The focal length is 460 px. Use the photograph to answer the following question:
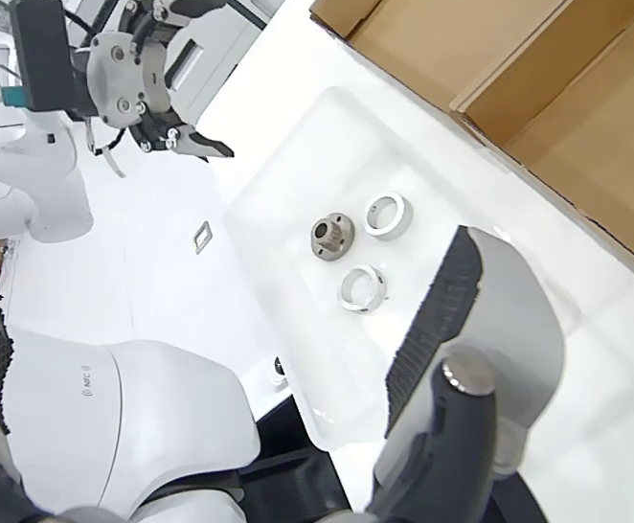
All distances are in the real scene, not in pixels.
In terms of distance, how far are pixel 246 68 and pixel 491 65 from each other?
0.567 m

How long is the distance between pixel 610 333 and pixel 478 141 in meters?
0.187

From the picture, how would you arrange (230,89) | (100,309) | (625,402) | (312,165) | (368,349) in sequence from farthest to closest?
(100,309)
(230,89)
(312,165)
(368,349)
(625,402)

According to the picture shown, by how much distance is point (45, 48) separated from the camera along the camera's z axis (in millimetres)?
243

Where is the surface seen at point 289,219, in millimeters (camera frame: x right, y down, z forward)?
(-46, -55, 611)

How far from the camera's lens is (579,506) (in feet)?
1.059

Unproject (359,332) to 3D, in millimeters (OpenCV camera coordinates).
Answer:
(35, 72, 480)

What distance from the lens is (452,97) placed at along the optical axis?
492mm

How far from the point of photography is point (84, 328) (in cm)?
266.0

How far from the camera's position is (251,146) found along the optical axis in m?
0.748

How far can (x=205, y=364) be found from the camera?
608 mm

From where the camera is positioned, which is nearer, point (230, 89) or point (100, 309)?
point (230, 89)

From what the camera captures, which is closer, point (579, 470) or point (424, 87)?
point (579, 470)

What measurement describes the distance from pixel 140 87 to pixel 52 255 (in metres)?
3.908

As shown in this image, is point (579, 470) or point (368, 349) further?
point (368, 349)

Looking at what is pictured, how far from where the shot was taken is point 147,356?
0.533m

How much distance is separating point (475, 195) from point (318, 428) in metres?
0.272

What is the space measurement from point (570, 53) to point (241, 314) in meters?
1.355

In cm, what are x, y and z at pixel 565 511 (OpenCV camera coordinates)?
(15.8, 16.2, 32.6)

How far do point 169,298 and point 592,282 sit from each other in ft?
6.288

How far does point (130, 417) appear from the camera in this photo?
18.24 inches

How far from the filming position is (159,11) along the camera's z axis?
31.1cm

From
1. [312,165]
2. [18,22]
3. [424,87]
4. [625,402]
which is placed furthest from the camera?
[312,165]
